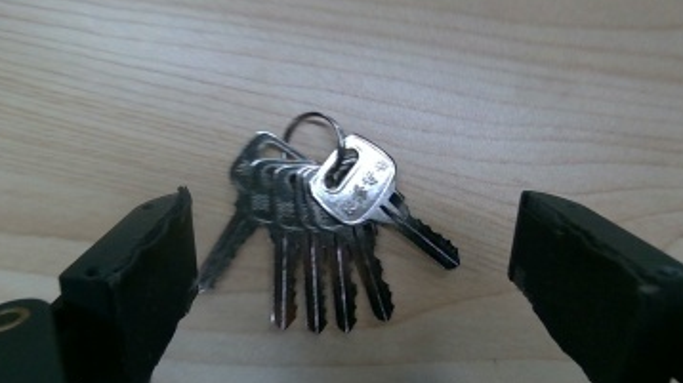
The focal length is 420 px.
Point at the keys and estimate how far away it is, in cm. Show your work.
Position in the image: (323, 223)
Edge pixels: (291, 322), (378, 147)
Apparent span = √((378 - 291)² + (322 - 147)²) = 195 px
True span ≈ 6.1 cm
Distance = focal length × true span / apparent span = 420 × 6.1 / 195 = 13.1 cm
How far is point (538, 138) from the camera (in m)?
0.128
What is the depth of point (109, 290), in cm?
6.3
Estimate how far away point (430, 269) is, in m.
0.130
